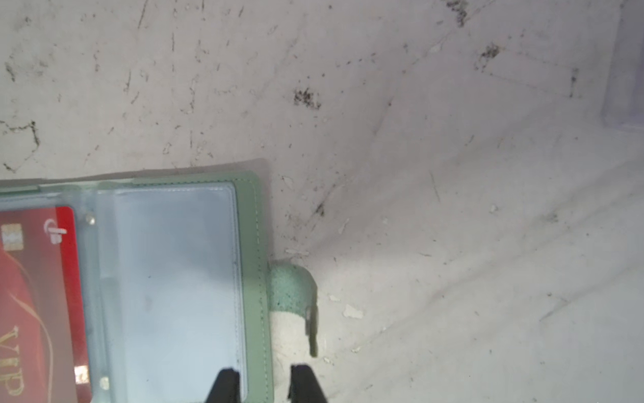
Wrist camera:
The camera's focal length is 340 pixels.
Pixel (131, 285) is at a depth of 15.0 cm.
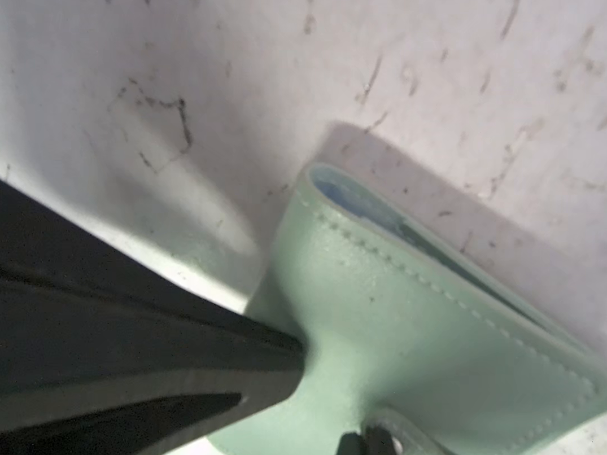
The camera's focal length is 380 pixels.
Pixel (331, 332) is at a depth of 9.1 cm.
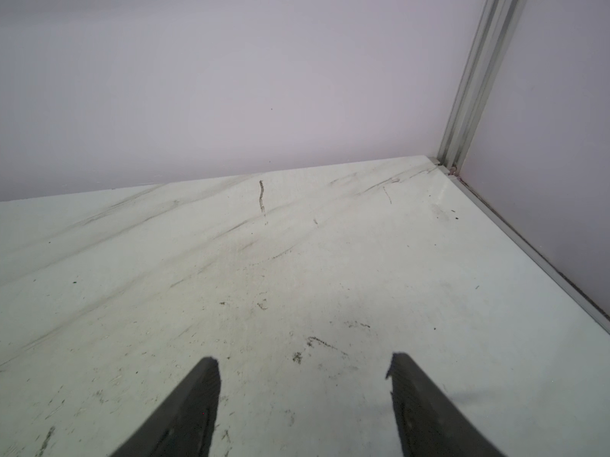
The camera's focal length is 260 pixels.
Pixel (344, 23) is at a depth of 32.6 cm.
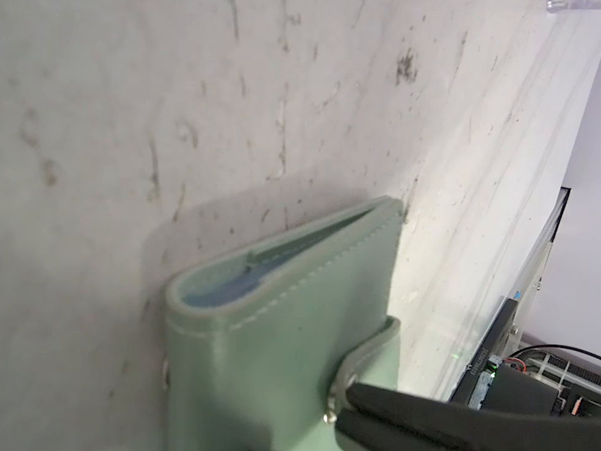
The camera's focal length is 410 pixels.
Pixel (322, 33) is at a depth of 7.5 cm.
